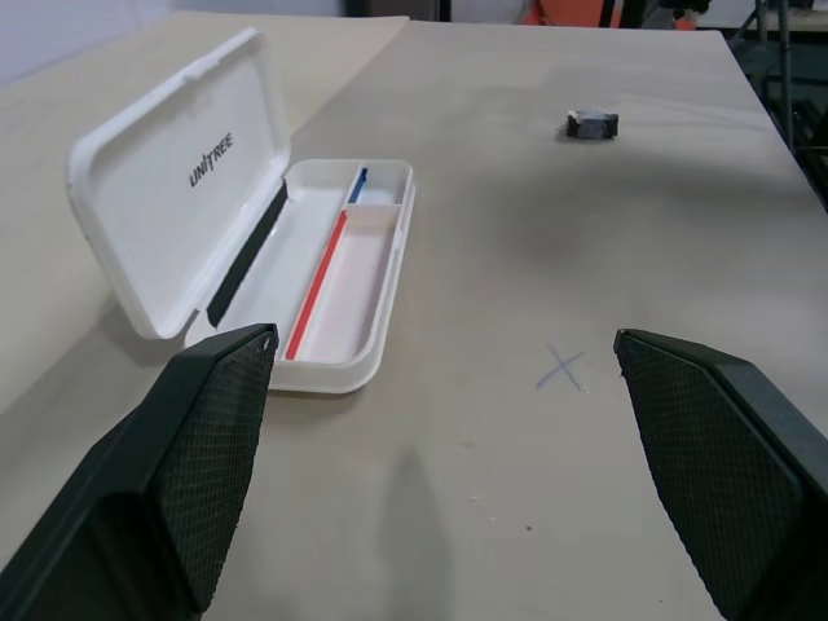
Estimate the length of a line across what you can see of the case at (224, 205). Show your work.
True size: about 13.2 cm
Opposite edges: (120, 112), (382, 346)
Size in pixels = sqrt((382 - 120)^2 + (346 - 112)^2) = 351 px
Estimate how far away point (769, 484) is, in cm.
6.2
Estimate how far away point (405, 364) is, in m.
0.231
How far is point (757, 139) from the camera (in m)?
0.382
